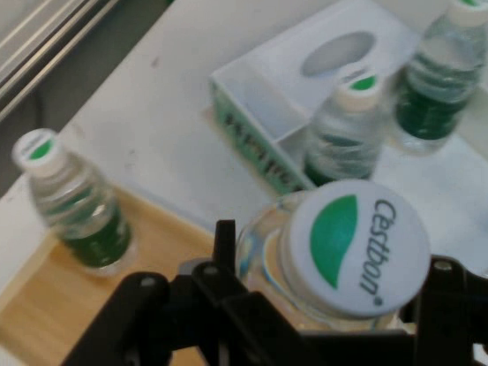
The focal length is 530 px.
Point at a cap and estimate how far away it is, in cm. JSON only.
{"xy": [356, 255], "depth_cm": 13.4}
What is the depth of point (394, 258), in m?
0.133
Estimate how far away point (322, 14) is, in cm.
56.7
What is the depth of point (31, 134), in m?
0.379
